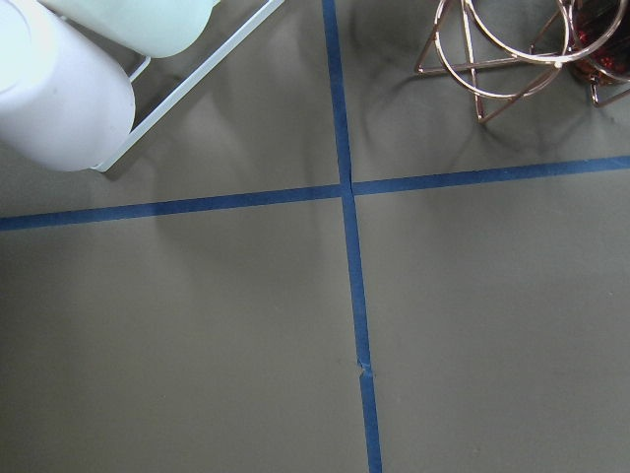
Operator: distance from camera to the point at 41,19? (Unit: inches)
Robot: 7.5 inches
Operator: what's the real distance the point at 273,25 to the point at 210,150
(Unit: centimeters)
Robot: 10.7 centimeters
